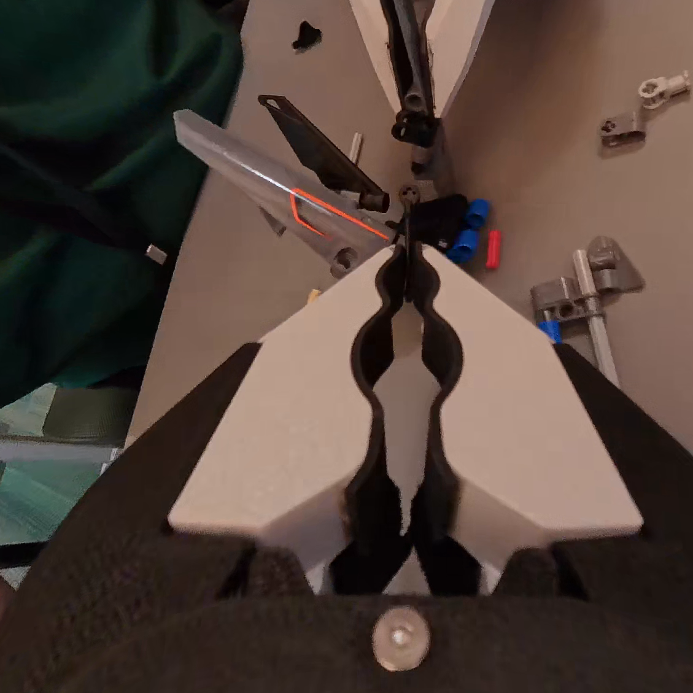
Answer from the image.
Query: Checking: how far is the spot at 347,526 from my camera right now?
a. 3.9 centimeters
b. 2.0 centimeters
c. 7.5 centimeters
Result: c.
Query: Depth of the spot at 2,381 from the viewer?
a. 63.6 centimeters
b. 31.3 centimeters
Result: b.
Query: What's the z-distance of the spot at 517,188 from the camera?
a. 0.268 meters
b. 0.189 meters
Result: b.
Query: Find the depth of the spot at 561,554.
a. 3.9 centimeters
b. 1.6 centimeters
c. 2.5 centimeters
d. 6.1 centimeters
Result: d.
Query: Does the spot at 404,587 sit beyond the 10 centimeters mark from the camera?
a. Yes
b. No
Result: a.
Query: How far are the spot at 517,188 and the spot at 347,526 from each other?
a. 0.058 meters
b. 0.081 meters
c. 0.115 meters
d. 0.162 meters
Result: d.
